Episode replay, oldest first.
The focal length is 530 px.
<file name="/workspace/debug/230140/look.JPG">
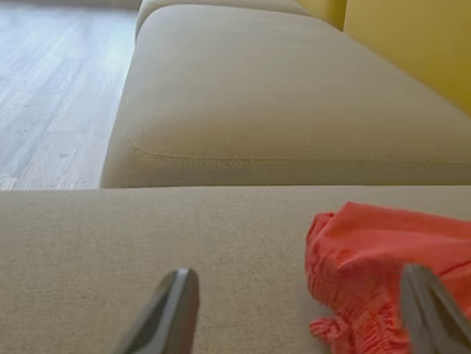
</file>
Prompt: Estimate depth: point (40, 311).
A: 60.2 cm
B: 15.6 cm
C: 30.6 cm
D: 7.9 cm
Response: C

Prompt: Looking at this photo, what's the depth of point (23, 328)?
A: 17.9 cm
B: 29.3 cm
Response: B

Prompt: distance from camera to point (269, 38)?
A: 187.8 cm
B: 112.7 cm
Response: B

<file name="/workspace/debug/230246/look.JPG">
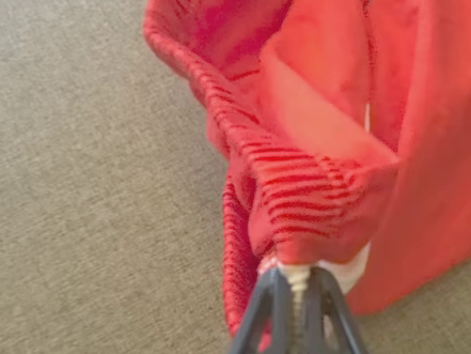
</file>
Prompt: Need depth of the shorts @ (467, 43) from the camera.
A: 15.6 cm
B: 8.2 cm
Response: A

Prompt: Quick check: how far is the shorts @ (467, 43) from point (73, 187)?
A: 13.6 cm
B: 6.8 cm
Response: A

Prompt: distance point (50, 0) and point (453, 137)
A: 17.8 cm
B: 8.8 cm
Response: A

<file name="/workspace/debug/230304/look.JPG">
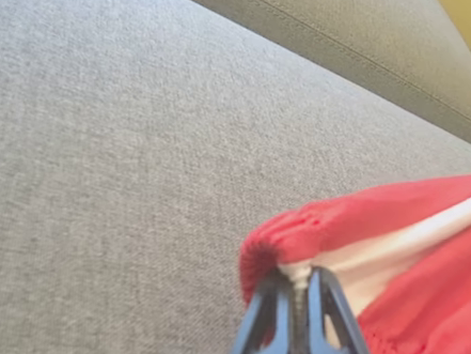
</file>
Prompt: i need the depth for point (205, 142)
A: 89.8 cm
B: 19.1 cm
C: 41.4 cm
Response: B

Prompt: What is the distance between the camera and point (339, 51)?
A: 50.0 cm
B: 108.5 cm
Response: A

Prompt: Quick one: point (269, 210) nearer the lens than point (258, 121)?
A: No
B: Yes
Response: B

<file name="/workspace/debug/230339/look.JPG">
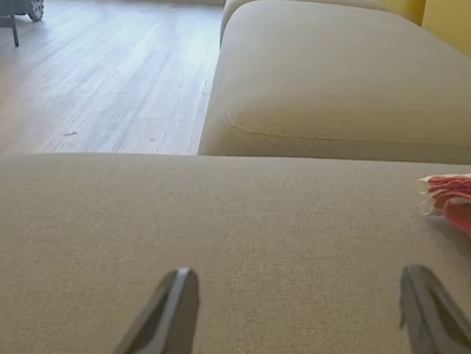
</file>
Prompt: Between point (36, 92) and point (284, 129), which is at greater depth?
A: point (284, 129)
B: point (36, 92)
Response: B

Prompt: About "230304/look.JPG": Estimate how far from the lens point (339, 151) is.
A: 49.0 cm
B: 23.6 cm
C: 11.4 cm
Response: B

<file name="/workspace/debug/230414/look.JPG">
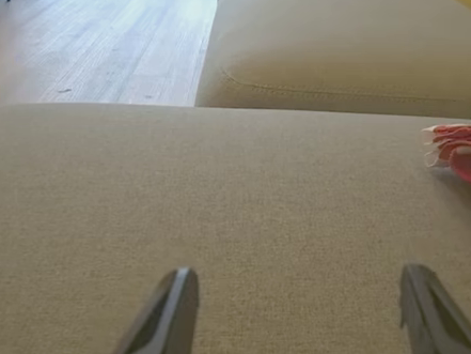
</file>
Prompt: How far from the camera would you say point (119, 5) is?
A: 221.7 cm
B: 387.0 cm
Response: A

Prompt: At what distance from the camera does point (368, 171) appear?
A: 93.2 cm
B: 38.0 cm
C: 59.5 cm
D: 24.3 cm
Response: B

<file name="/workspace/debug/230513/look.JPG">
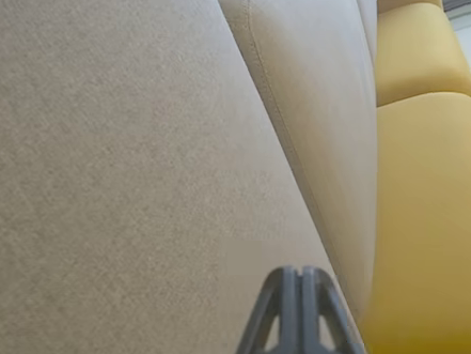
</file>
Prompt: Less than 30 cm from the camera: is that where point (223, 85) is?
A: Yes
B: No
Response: B

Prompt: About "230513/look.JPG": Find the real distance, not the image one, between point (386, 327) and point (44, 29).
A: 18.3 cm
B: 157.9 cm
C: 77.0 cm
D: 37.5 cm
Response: C

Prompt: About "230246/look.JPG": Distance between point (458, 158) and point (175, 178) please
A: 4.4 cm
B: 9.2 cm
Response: B

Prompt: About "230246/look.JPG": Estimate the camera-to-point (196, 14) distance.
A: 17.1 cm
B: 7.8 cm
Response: A

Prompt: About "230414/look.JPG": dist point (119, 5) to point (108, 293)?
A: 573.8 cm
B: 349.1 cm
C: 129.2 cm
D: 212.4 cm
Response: D

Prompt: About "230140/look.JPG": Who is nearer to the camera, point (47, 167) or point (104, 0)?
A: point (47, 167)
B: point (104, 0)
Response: A

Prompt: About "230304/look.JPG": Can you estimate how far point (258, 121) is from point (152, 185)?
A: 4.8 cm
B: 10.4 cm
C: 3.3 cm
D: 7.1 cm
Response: D

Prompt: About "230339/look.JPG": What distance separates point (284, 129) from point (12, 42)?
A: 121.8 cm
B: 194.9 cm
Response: B

